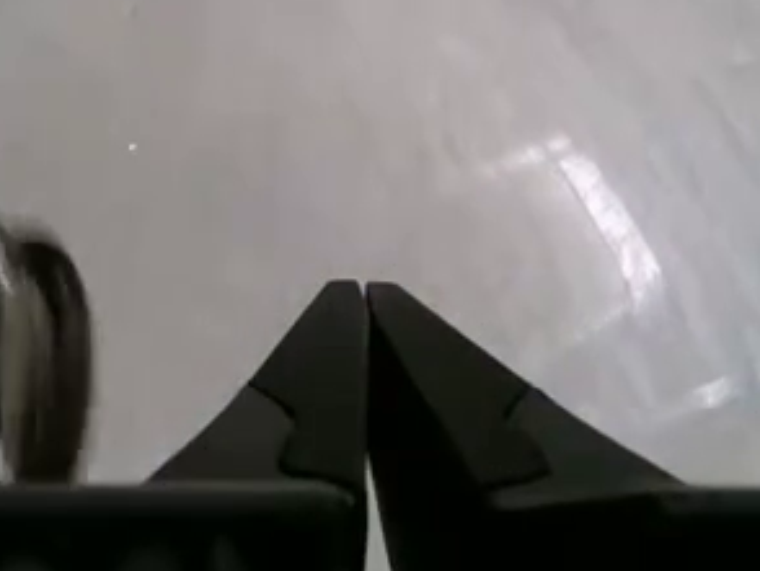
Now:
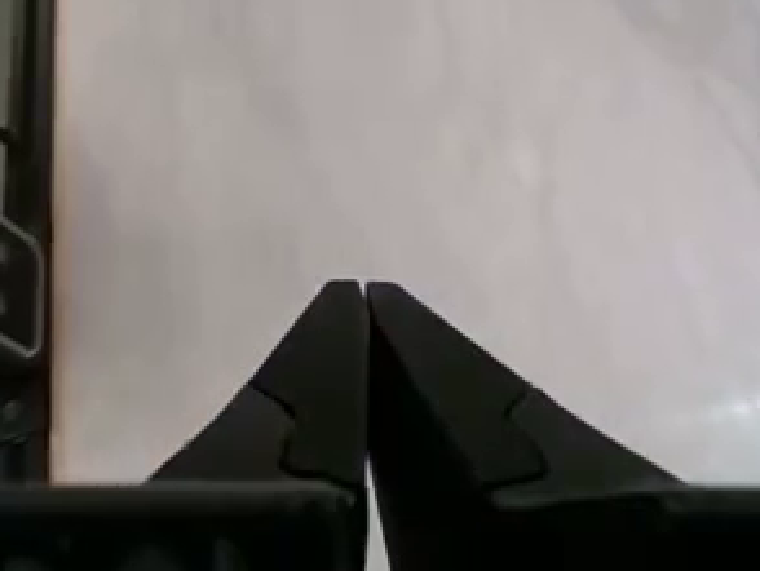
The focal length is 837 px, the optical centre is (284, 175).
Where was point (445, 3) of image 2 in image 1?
out of view
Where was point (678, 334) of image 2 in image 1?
[67, 53]
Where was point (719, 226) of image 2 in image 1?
out of view
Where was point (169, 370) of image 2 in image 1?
out of view
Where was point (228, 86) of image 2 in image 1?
out of view
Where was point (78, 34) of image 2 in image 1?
out of view
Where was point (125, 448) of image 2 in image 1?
out of view
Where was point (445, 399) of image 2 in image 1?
on the gripper
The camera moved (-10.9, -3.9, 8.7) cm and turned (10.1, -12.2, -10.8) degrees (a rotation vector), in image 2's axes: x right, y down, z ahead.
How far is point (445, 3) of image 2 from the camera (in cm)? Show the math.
Match in image 1: out of view, so can't triangulate
Estimated depth ≈ 29.7 cm
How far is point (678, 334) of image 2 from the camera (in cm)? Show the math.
Match in image 1: (67, 53)
Lens distortion: small
Without the rotation = (67, 53) rotated by (-10.1, 12.2, 10.8) degrees = (263, 182)
Disparity in x = 263 - 678 = -415 px
Pixels from centre = 263 - 284 = -21 px
Depth = (focal length · move right - pixels from centre · move ahead) / disparity = (837 · (-10.9) - (-21) · 8.7) / (-415) = (-9123.3 - (-182.7)) / (-415) = -8940.6 / (-415) = 21.5 cm
